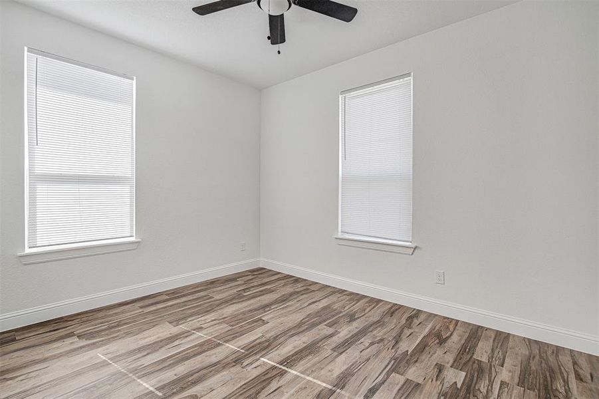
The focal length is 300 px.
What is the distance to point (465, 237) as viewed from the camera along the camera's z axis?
2.63m

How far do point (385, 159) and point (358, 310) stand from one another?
5.15 ft

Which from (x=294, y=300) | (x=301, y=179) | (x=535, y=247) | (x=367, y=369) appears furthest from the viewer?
(x=301, y=179)

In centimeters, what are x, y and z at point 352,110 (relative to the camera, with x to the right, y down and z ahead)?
(61, -103, 342)

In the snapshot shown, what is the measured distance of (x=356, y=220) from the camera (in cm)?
341

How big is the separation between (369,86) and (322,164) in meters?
1.04

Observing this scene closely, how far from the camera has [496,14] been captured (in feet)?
8.05

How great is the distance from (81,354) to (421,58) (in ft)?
12.2

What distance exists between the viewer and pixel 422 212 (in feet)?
9.43

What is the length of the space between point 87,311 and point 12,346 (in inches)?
24.3

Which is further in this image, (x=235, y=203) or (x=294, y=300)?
(x=235, y=203)

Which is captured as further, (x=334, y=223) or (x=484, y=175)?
(x=334, y=223)

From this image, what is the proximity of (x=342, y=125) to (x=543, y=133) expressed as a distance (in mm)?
1885

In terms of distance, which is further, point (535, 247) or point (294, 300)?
point (294, 300)

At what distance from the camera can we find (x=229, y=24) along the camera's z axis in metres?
2.67

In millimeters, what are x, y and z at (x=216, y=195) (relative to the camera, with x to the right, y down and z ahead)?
(-1083, -48, 3865)

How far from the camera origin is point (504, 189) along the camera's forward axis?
2.44 meters

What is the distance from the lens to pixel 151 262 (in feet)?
10.6

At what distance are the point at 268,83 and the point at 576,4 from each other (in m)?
3.18

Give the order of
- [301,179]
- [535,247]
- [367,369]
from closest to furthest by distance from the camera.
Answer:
[367,369], [535,247], [301,179]

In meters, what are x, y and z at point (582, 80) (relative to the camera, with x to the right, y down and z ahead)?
(2.03, -0.86, 2.13)

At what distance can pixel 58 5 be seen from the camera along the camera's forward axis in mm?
2439

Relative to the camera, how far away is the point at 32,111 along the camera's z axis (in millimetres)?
2490
